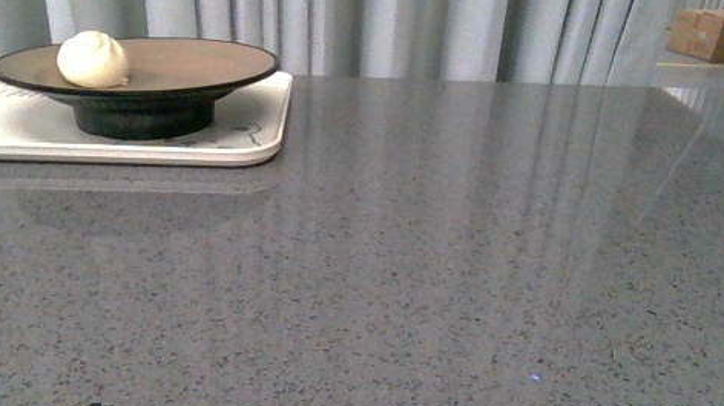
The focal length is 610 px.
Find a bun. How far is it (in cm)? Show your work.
Position in the image: (94, 60)
Edges: (57, 59), (126, 59)
Apparent size = 126 - 57 = 69 px
True size ~ 5.4 cm
Distance from the camera = focal length * true size / apparent size = 610 * 5.4 / 69 = 47.7 cm
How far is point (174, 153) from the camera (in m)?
0.421
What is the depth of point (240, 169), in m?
0.427
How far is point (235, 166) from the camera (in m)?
0.426
